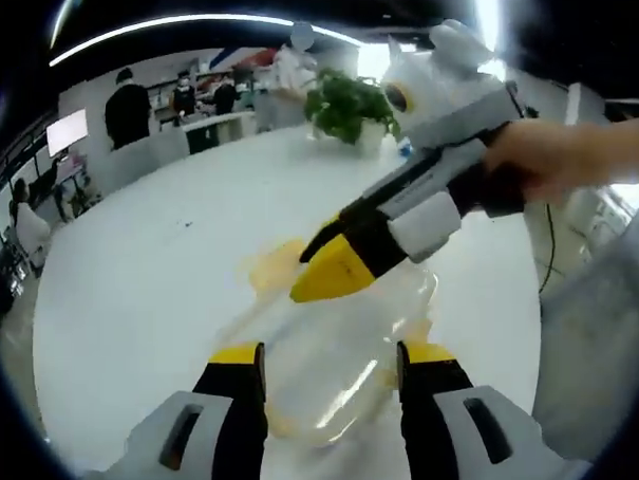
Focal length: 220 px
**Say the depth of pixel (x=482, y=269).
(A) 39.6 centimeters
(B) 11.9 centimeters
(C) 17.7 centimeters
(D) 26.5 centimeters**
(D)

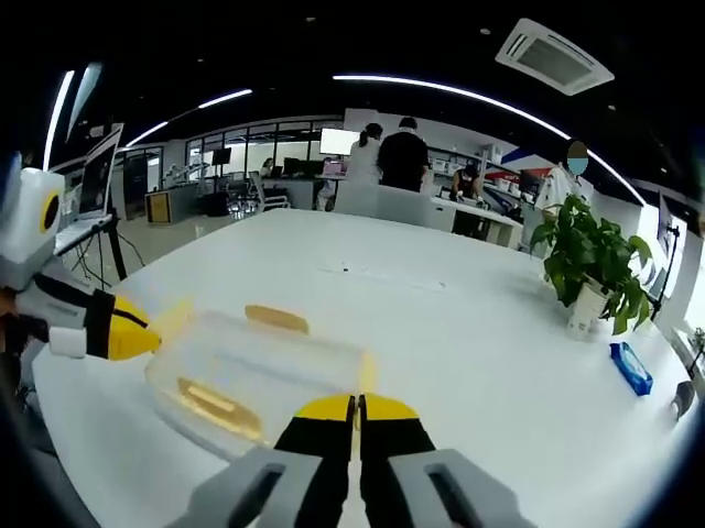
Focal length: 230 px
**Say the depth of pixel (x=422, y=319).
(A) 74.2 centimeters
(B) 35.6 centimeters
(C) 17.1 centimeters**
(B)

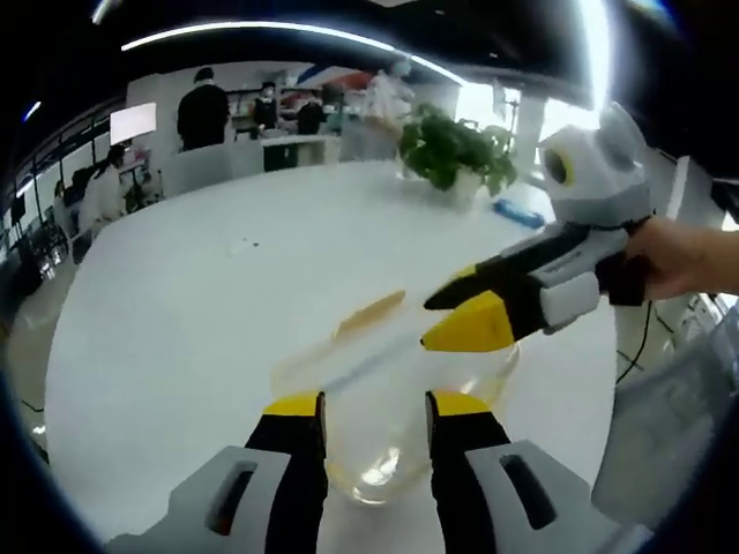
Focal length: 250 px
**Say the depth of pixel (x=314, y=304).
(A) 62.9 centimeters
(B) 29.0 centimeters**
(B)

